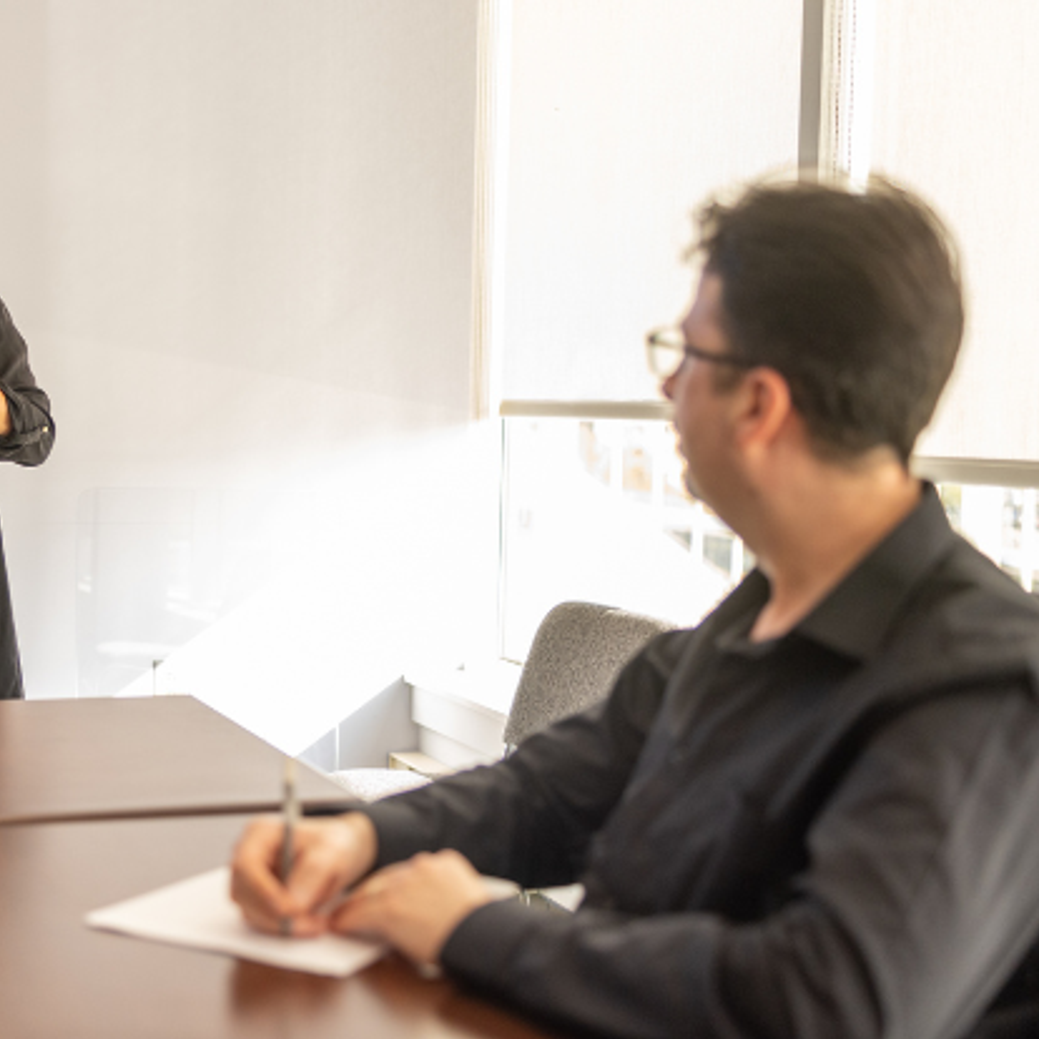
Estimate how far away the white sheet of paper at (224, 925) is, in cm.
123.2
